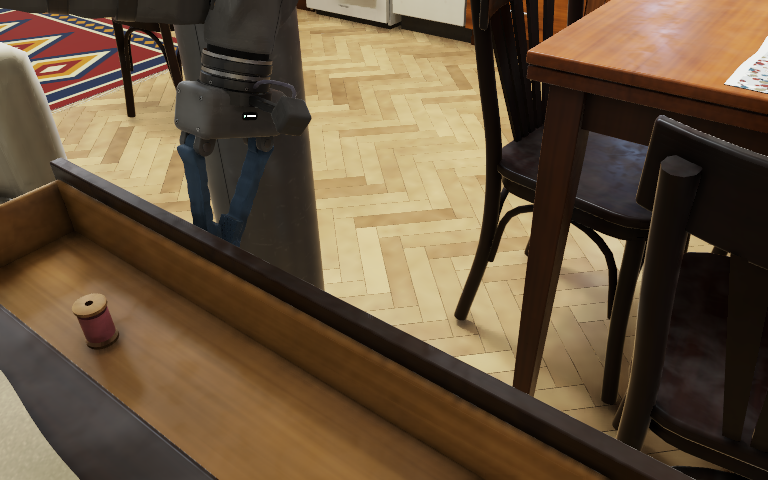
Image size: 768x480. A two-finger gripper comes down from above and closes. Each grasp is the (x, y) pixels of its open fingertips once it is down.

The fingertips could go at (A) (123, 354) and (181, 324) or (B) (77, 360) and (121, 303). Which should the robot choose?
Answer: B

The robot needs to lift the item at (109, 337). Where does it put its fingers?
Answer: [[70, 341], [127, 319]]

